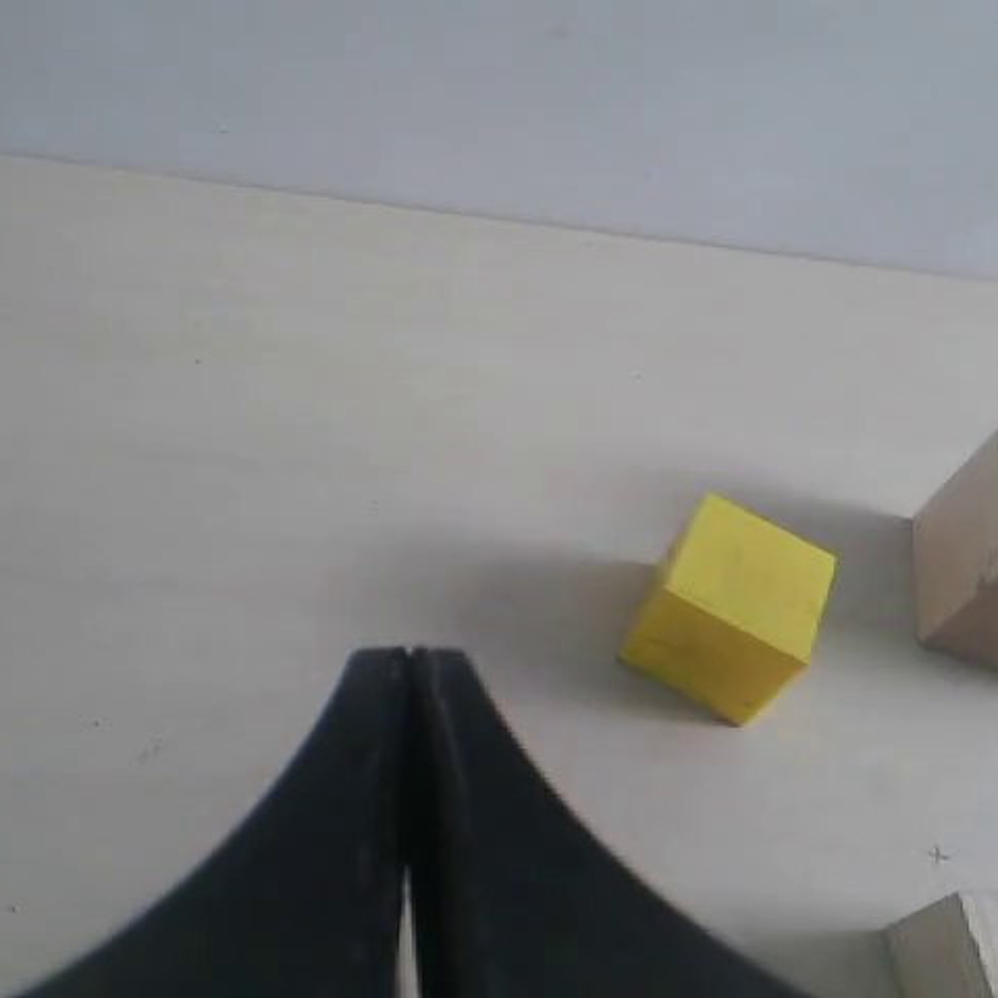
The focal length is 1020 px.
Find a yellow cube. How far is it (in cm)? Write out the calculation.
Pixel: (724, 628)
Endpoints: (690, 698), (779, 528)
Span in pixels = sqrt((779 - 690)**2 + (698 - 528)**2) = 192 px
True span ~ 8.2 cm
Distance from the camera = focal length * true span / span in pixels = 1020 * 8.2 / 192 = 43.6 cm
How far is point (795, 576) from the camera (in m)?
0.425
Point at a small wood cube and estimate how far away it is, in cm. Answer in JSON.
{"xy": [996, 535], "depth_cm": 45.2}
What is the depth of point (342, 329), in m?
0.555
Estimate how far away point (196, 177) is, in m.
0.610
